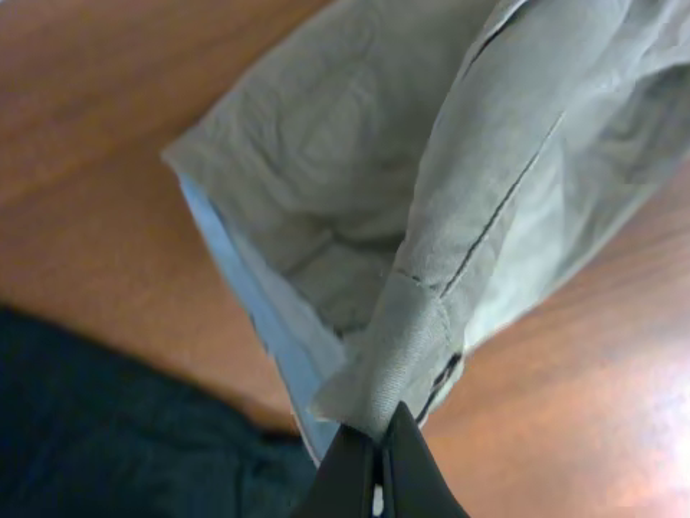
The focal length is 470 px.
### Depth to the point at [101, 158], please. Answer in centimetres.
about 40.7cm

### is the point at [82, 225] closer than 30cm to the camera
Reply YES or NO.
NO

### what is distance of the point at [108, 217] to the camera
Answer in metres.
about 0.410m

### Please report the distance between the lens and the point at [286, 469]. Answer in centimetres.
about 39.7cm

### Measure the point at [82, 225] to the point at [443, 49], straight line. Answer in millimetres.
about 330mm

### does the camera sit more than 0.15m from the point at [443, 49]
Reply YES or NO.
YES

